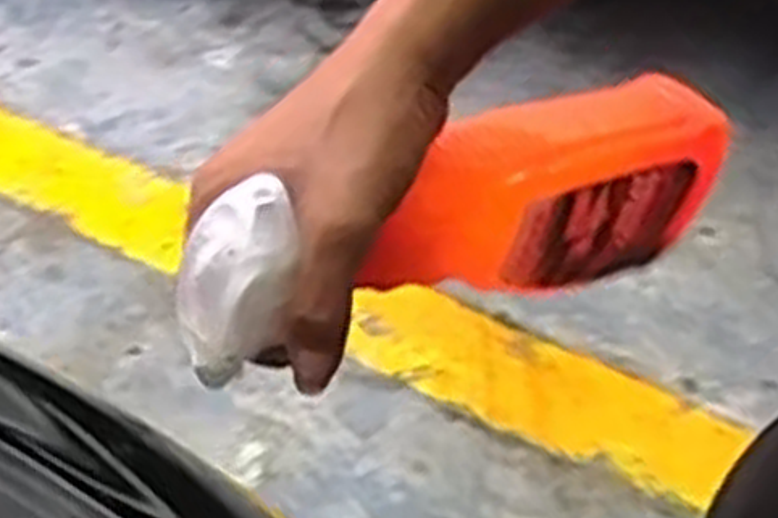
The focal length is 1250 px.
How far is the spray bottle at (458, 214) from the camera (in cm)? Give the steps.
Opposite edges: (174, 299), (728, 143)
Actual span: about 24.5 cm
Span in the image = sqrt((728 - 174)^2 + (299 - 143)^2) = 576 px
Distance from the camera = focal length * actual span / span in the image = 1250 * 24.5 / 576 = 53.2 cm
